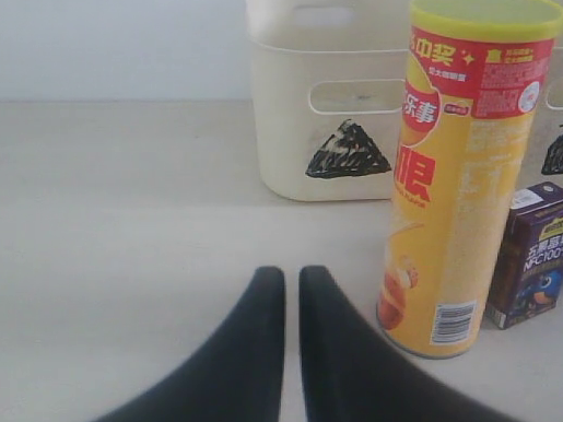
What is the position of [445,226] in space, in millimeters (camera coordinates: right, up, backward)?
(85, -8, -279)

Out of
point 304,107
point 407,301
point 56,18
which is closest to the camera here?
point 407,301

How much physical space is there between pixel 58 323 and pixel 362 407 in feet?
1.147

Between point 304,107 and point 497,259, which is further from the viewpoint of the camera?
point 304,107

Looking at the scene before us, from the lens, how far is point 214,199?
0.493m

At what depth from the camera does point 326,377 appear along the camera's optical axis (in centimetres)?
7.3

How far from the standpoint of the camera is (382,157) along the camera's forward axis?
0.452 m

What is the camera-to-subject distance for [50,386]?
1.078ft

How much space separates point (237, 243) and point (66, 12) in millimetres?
376

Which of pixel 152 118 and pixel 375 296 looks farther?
pixel 152 118

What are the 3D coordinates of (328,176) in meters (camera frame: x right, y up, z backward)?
(0.041, 0.030, -0.463)

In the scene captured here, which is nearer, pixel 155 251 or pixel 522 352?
pixel 522 352

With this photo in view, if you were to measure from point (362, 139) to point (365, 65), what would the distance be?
0.067 metres

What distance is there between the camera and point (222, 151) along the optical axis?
0.571 meters

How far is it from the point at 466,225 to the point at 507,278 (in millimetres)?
79

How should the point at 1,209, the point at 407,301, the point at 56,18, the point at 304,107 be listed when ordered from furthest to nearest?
the point at 56,18 > the point at 1,209 > the point at 304,107 > the point at 407,301

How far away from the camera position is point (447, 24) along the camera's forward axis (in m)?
0.224

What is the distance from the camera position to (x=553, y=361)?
1.107 ft

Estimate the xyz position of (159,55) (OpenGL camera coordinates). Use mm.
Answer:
(-148, 189, -648)

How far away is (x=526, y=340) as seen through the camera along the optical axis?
35.2cm

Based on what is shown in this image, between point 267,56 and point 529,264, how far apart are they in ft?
0.765

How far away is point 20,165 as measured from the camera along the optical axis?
548 millimetres

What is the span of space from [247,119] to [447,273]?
38.9 cm
